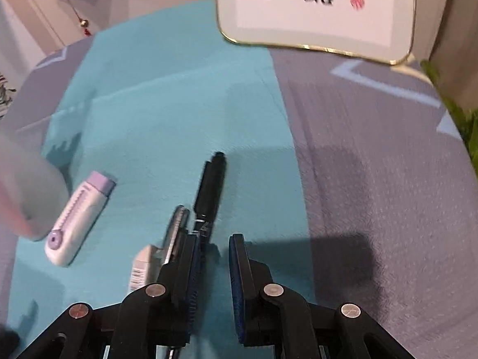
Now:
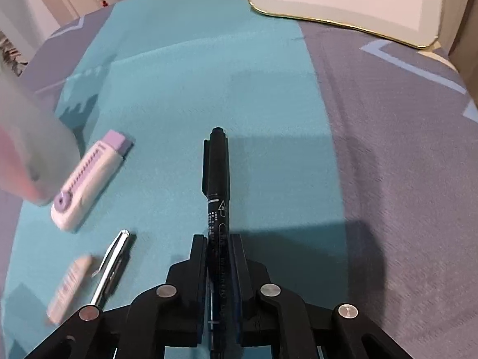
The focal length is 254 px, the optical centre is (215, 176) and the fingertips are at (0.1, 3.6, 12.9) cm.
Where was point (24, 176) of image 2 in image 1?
[18, 215]
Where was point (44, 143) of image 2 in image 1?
[33, 184]
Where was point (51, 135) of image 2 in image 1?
[40, 176]
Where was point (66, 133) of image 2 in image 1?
[54, 172]
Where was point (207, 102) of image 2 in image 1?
[185, 138]
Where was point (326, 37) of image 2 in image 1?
[296, 63]
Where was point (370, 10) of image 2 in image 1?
[340, 30]
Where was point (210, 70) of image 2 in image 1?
[186, 106]
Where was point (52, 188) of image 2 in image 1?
[45, 226]
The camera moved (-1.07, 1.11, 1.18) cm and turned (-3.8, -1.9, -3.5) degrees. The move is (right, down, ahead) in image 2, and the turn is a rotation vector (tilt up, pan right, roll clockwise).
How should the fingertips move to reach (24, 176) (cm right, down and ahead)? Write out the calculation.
In image 1: (18, 215)
Lens distortion: too large to triangulate
Depth ≈ 14.2 cm
Right of the camera ≈ -13.6 cm
Down from the camera ≈ 0.0 cm
From the fingertips = (right, down, depth) − fingertips = (-13.6, 0.0, 14.2) − (0.1, 3.6, 12.9) = (-13.7, -3.6, 1.3) cm
Between the fingers? no
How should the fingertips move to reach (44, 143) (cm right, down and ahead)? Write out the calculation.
In image 1: (33, 184)
Lens distortion: too large to triangulate
Depth ≈ 14.6 cm
Right of the camera ≈ -12.0 cm
Down from the camera ≈ -2.3 cm
From the fingertips = (right, down, depth) − fingertips = (-12.0, -2.3, 14.6) − (0.1, 3.6, 12.9) = (-12.1, -5.9, 1.7) cm
Between the fingers? no
